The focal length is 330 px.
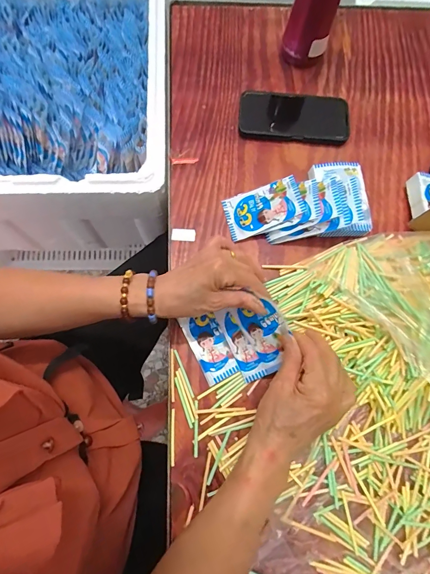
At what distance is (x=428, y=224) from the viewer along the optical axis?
16.01 inches

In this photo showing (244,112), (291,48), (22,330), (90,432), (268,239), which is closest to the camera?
(22,330)

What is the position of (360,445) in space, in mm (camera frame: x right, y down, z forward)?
(169, 184, 381)

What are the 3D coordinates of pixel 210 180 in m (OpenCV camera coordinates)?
(-0.007, -0.157, 0.483)

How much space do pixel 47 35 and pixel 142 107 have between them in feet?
0.753

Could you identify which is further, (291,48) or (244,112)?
(244,112)

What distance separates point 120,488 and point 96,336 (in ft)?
0.753

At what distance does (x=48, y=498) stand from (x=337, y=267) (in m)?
0.376

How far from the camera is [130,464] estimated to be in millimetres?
403

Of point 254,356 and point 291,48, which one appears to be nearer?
point 254,356

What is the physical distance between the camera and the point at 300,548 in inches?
13.69

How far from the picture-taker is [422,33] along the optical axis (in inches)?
22.74

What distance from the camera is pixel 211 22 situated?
56.7cm

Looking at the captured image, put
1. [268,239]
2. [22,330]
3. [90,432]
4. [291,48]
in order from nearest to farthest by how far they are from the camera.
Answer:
[22,330]
[90,432]
[268,239]
[291,48]

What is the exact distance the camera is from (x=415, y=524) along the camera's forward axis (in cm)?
35.7

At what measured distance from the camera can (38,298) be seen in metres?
0.326

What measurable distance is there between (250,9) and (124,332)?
0.603 metres

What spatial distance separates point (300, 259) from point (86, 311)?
0.925 ft

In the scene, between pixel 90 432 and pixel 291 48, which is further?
pixel 291 48

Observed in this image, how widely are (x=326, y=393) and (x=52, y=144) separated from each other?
22.38 inches

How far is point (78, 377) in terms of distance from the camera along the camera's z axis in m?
0.425

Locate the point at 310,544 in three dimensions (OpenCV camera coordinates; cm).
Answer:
(10.3, 27.6, 35.2)

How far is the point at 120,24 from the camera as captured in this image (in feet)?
1.865
